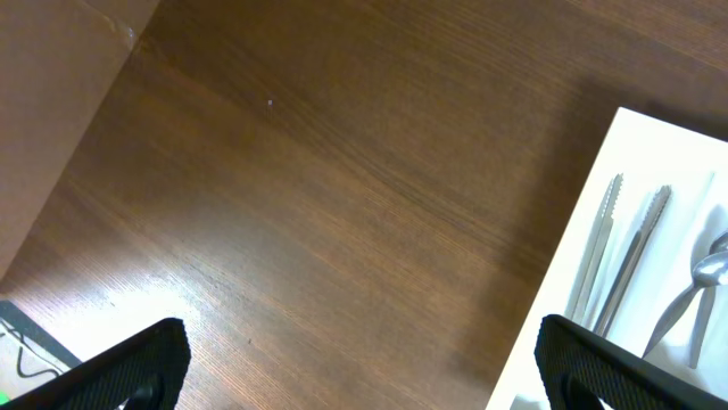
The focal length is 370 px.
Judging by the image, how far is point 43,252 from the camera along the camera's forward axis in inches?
18.91

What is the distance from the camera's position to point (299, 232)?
42.2 centimetres

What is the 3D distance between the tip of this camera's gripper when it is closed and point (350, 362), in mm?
336

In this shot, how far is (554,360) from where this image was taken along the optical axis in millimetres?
88

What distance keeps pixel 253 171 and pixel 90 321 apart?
28.5 centimetres

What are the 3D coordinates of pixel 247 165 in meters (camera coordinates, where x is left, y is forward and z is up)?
(0.140, 0.439, 0.048)

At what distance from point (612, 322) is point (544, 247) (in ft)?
0.298

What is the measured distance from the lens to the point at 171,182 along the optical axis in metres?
0.455

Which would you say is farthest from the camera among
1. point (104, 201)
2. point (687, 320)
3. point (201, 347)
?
point (104, 201)

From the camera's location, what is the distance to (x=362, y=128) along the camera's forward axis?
41.8 centimetres

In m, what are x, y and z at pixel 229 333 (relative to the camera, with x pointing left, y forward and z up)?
(0.158, 0.428, -0.148)

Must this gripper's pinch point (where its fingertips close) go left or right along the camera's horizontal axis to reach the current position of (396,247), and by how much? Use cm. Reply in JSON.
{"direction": "right", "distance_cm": 3.5}

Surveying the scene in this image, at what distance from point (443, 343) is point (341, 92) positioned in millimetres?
297

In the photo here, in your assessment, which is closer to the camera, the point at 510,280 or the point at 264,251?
the point at 510,280

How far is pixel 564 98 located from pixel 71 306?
63.8 cm

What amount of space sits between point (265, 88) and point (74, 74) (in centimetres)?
22.9

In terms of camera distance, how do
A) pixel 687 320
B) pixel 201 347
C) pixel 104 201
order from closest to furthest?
pixel 687 320, pixel 201 347, pixel 104 201

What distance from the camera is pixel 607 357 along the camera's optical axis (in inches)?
2.74

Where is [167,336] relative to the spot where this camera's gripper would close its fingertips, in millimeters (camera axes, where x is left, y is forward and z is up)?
(46, -8, 3)

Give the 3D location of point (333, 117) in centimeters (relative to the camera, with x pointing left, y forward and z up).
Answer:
(3.6, 42.4, 10.1)

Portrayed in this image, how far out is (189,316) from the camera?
43.8 cm

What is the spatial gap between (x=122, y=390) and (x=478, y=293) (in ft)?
1.177

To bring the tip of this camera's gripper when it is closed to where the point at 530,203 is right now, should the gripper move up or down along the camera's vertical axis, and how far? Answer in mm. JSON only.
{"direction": "up", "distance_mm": 37}

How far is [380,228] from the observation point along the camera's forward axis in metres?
0.406

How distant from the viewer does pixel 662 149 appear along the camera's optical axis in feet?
1.049

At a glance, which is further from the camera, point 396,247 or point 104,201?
point 104,201
